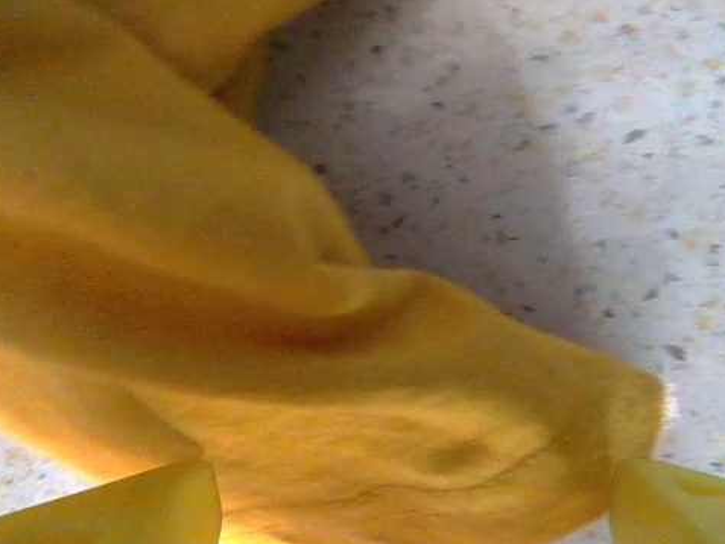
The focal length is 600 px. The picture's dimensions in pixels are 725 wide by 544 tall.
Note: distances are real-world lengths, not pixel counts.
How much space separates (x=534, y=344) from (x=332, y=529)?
0.191 ft

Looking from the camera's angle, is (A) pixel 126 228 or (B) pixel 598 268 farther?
(B) pixel 598 268

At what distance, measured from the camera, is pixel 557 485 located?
10.8cm

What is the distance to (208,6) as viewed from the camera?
0.326 feet

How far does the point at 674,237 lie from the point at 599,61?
0.036 meters

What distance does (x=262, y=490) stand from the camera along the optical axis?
117mm

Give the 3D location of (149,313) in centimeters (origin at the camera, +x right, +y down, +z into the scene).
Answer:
(-3.1, 0.6, 9.0)

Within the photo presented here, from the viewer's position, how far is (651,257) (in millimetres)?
111

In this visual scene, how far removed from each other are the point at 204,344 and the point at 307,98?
5.4 centimetres

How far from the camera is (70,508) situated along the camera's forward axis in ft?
0.256

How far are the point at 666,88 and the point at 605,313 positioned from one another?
44 millimetres

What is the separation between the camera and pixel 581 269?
115 millimetres

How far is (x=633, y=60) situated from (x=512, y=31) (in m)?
0.022

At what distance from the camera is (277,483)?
11.6 centimetres

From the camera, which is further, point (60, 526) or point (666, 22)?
point (666, 22)

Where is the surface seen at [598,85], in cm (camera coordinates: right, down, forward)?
(4.3, -3.4, 10.6)

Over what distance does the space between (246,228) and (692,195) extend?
0.081 m

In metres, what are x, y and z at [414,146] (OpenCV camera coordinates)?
(0.010, -0.024, 0.116)

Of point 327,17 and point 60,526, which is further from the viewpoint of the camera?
point 327,17

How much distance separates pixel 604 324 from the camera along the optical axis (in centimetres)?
11.6

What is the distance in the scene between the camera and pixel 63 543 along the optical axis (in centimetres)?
7.6
